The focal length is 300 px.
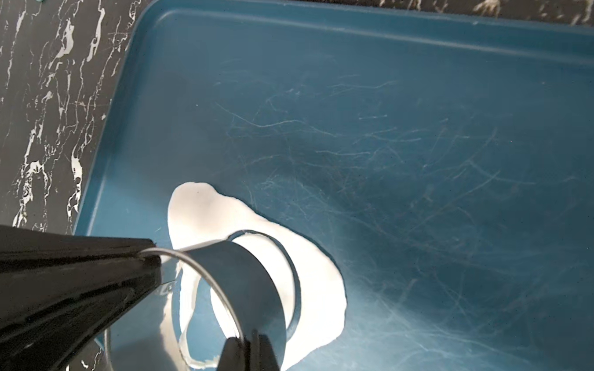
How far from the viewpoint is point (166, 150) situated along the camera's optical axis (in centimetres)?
21.6

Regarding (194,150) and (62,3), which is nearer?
(194,150)

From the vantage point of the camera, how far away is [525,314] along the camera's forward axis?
14.3cm

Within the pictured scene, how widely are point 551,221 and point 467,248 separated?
3.2 centimetres

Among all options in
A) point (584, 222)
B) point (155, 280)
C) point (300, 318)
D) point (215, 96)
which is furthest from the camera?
point (215, 96)

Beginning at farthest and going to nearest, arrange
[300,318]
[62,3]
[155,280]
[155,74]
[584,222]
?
[62,3]
[155,74]
[300,318]
[584,222]
[155,280]

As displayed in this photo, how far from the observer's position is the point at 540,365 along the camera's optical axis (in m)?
0.14

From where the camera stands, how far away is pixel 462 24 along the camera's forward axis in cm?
15.7

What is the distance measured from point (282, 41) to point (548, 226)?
16.2 cm

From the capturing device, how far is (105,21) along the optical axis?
261mm

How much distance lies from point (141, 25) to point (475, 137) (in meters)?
0.25

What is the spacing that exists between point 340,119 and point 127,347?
15.0 cm

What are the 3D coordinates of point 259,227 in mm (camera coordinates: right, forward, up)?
(-25, 182, -25)

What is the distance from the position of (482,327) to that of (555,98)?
0.323 ft

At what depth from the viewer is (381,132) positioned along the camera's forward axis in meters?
0.17

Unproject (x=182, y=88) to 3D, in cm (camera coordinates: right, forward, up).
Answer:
(-9.0, 21.6, 7.0)

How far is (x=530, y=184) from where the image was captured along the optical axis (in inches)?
5.79

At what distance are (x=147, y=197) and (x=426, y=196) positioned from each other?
19.1cm

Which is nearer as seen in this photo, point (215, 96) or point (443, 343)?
point (443, 343)

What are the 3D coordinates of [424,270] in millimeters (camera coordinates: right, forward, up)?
(60, 156, -38)

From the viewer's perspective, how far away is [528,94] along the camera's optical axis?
15.0cm

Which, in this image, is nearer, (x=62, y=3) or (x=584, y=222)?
(x=584, y=222)

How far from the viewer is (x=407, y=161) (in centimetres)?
16.3
